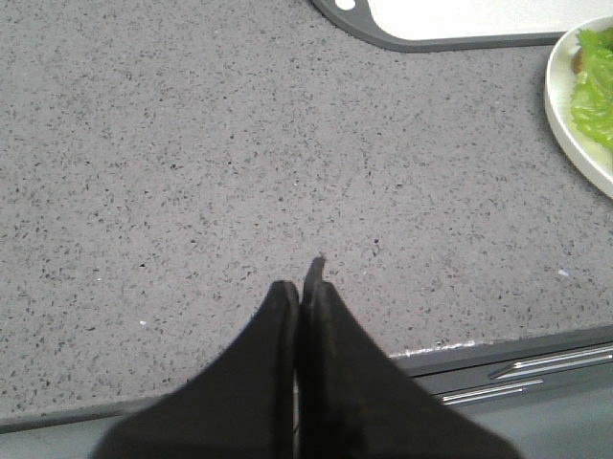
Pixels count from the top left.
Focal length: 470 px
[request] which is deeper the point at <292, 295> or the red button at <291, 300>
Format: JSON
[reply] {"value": null}
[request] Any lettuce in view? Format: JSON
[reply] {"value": true}
